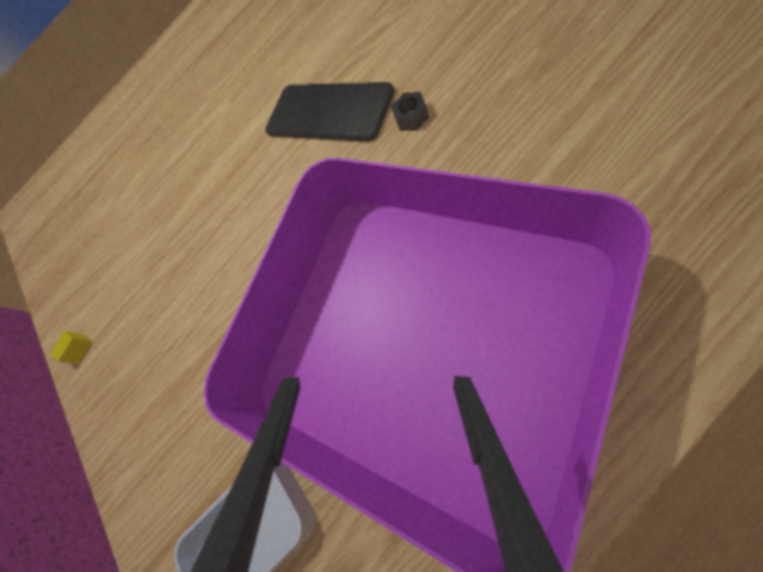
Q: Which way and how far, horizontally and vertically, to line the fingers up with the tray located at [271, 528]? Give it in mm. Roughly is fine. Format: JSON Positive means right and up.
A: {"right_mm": -83, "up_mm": -188}
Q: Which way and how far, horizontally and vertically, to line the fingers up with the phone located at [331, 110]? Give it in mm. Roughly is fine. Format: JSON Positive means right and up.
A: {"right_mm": -50, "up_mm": 97}
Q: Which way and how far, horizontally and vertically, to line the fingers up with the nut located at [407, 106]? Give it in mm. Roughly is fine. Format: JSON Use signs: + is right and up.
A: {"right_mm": 32, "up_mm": 102}
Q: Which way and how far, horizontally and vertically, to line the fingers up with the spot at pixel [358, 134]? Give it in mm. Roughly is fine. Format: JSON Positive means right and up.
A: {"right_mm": -19, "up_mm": 75}
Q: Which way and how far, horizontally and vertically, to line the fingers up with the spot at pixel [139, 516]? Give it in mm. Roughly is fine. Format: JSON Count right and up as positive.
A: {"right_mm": -217, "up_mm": -229}
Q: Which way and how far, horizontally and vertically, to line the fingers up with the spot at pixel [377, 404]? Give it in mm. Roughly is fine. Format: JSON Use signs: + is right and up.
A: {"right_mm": 0, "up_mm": -105}
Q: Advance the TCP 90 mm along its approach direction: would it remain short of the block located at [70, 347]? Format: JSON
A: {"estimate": true}
